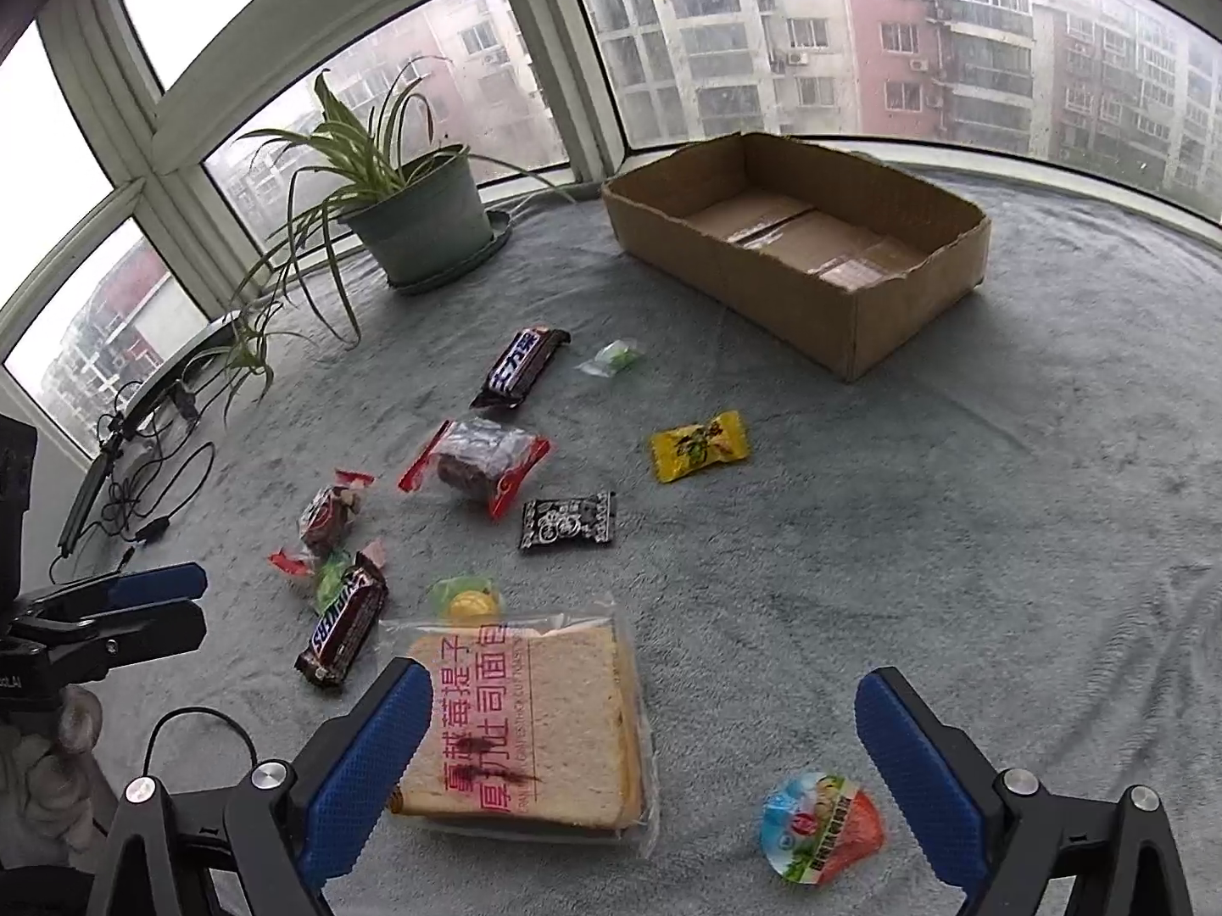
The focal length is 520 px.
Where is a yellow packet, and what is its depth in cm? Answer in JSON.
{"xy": [689, 449], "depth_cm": 26.6}
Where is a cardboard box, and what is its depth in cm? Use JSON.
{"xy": [835, 249], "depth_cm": 33.8}
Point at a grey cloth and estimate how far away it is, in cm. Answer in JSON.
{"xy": [1051, 514], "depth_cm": 19.9}
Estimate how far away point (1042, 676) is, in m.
0.165
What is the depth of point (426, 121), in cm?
47.8
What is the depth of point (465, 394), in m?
0.351
